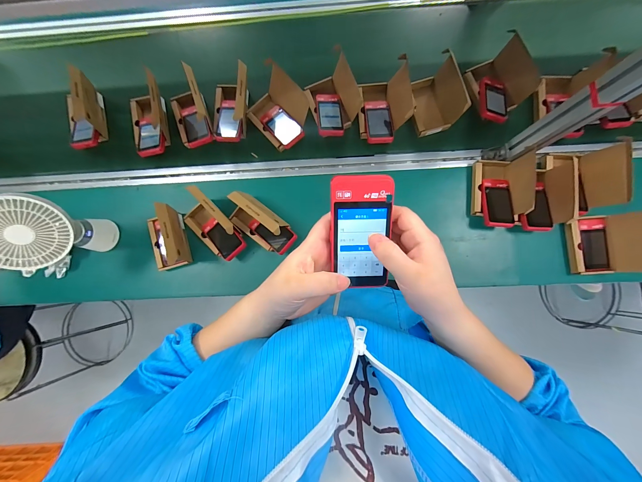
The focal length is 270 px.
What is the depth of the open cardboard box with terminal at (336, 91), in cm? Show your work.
Opposite edges: (339, 45), (324, 137)
Physical span: about 23.3 cm
Span in the image = sqrt((339 - 324)^2 + (137 - 45)^2) = 93 px
Distance = focal length * physical span / span in the image = 270 * 23.3 / 93 = 67.6 cm
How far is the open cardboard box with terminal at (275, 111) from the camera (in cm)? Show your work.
Opposite edges: (268, 60), (282, 151)
Physical span: about 23.3 cm
Span in the image = sqrt((282 - 268)^2 + (151 - 60)^2) = 92 px
Distance = focal length * physical span / span in the image = 270 * 23.3 / 92 = 68.4 cm
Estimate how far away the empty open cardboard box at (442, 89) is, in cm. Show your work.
Opposite edges: (449, 49), (419, 136)
Physical span: about 23.2 cm
Span in the image = sqrt((449 - 419)^2 + (136 - 49)^2) = 92 px
Distance = focal length * physical span / span in the image = 270 * 23.2 / 92 = 68.1 cm
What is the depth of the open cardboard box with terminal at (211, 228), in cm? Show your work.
Opposite edges: (186, 187), (244, 248)
Physical span: about 19.9 cm
Span in the image = sqrt((244 - 186)^2 + (248 - 187)^2) = 84 px
Distance = focal length * physical span / span in the image = 270 * 19.9 / 84 = 64.0 cm
